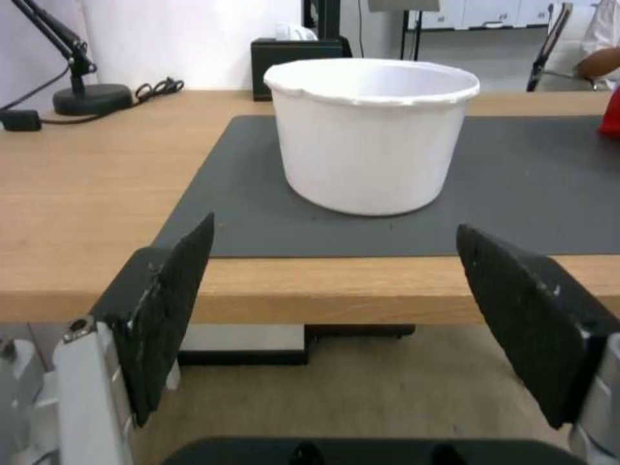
In the real scene, pixel 445,351 and pixel 245,218 are separated by 1168 mm, point to point.
Relative to the camera, pixel 555,360 sits at a depth of 80 mm.
Along the camera's viewing axis, pixel 428,356 is 1244 mm out.
The depth of pixel 445,351 is 1261 mm.
The direct distance between pixel 398,28 and pixel 555,360 works out to 3199 mm.
The vector from pixel 327,57 to pixel 428,356 has a length of 959 mm.
Pixel 398,28 lies at roughly 2840 mm from the camera.
